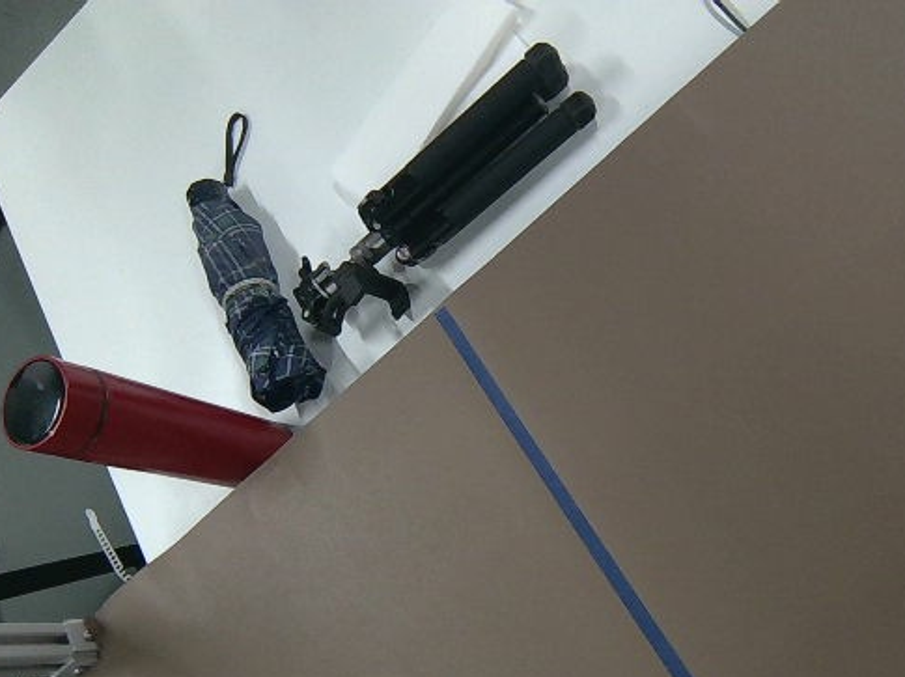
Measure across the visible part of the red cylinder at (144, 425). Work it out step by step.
Actual size ≈ 6.1 cm
Opposite edges: (134, 469), (154, 388)
Apparent size = √((154 - 134)² + (469 - 388)²) = 83 px
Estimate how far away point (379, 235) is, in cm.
70.6
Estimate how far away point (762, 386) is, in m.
0.512
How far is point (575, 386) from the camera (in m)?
0.559
